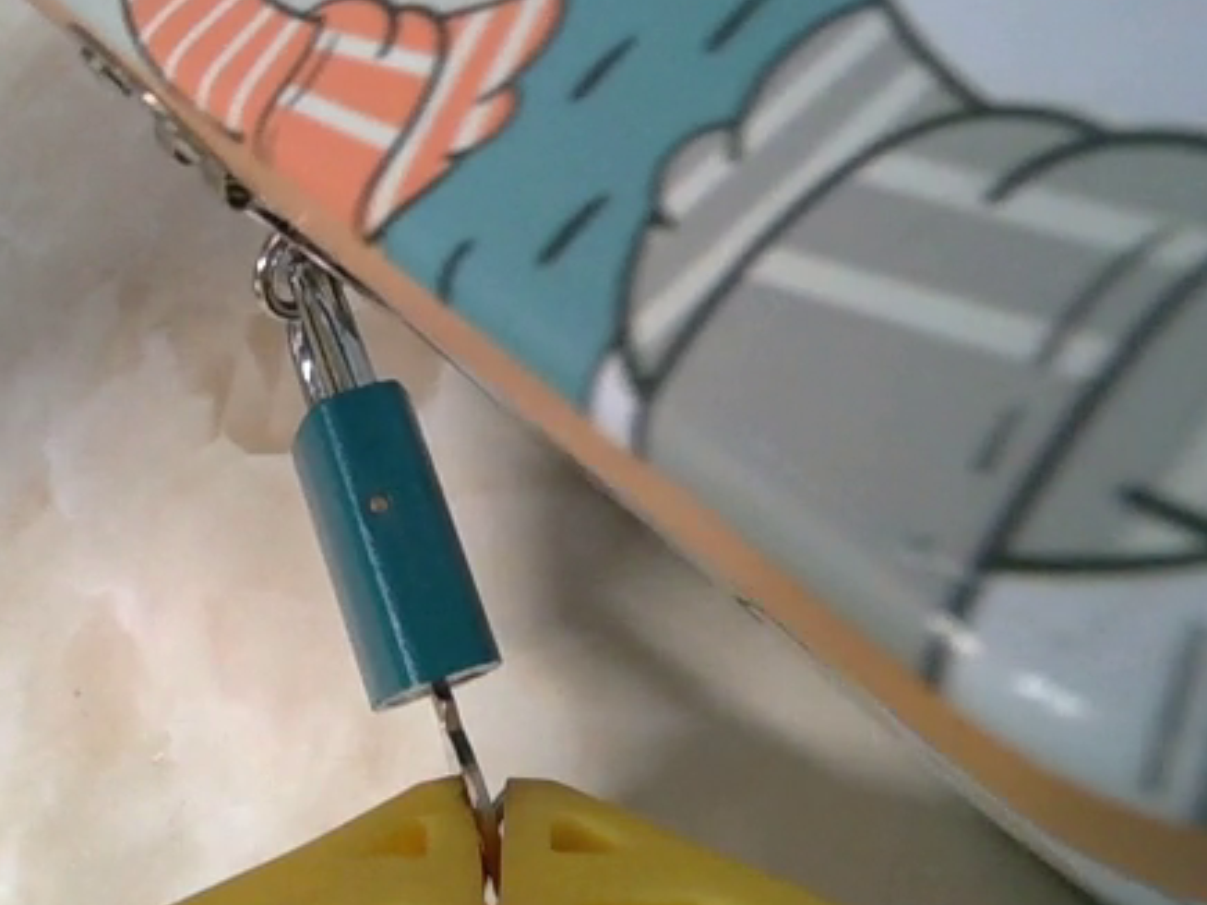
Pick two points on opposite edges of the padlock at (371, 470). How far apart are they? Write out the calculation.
True size ≈ 1.1 cm
Opposite edges: (302, 493), (429, 451)
Apparent size = √((429 − 302)² + (493 − 451)²) = 134 px
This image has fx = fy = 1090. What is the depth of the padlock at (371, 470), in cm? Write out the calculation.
Depth = focal length × true size ÷ apparent size = 1090 × 1.1 ÷ 134 = 8.9 cm
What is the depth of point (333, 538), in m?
0.088
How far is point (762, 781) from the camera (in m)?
0.100
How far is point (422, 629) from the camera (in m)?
0.084
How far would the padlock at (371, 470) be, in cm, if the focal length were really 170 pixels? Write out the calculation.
Depth = focal length × true size ÷ apparent size = 170 × 1.1 ÷ 134 = 1.4 cm
